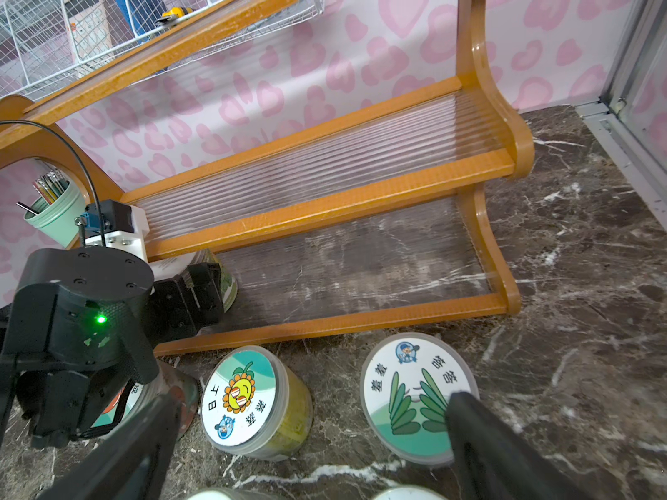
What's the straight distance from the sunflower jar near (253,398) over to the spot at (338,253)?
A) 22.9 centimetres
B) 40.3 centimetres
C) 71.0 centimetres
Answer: A)
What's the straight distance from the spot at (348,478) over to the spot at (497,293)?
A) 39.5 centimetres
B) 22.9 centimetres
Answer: B)
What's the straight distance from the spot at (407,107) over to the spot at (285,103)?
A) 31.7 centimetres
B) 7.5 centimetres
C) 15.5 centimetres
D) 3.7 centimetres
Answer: A)
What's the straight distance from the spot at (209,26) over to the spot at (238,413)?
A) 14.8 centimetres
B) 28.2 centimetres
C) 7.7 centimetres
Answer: B)
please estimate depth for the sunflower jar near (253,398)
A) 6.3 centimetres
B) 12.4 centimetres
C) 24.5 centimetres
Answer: C)
